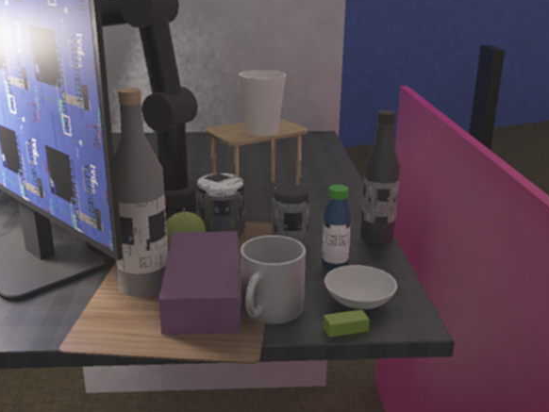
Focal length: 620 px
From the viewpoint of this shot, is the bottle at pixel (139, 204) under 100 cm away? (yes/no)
Yes
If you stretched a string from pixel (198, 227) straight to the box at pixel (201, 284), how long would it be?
roughly 20.5 cm
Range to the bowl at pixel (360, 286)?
94.3 cm from the camera.
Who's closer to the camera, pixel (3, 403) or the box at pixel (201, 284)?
Should be the box at pixel (201, 284).
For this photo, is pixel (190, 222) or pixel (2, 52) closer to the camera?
Pixel (2, 52), I think.
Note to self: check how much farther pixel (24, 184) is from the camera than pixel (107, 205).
Depth difference is 17.0 cm.
